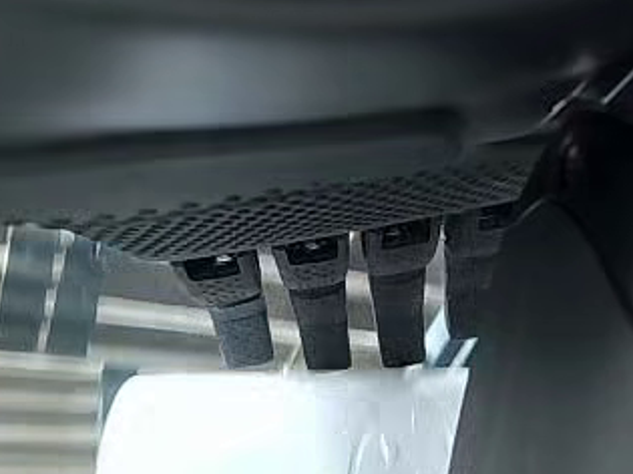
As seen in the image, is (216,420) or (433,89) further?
(216,420)

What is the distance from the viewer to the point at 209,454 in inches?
4.69

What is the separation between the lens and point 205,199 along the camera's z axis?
0.074 m

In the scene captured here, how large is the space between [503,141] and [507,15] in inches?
0.73

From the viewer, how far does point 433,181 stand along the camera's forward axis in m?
0.076

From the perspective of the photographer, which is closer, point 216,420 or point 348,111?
point 348,111

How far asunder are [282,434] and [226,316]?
0.100 ft

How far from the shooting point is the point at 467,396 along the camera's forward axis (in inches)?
2.70

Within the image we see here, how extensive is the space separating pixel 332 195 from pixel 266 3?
33 mm

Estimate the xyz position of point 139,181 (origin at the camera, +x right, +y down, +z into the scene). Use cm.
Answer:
(-1.9, -0.6, 6.7)

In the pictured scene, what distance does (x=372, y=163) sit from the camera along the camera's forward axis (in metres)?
0.063

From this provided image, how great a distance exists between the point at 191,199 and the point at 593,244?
0.045 metres

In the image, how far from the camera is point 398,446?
11.9cm

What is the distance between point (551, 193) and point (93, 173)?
46 millimetres

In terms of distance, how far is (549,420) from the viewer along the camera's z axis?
55 millimetres

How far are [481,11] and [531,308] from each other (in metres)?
0.028

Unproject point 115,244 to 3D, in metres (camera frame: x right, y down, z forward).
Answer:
(-0.027, 0.001, 0.086)

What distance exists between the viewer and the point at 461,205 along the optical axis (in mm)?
88

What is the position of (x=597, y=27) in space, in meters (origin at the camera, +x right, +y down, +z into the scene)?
(0.024, -0.018, 0.049)

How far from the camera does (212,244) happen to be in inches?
3.60
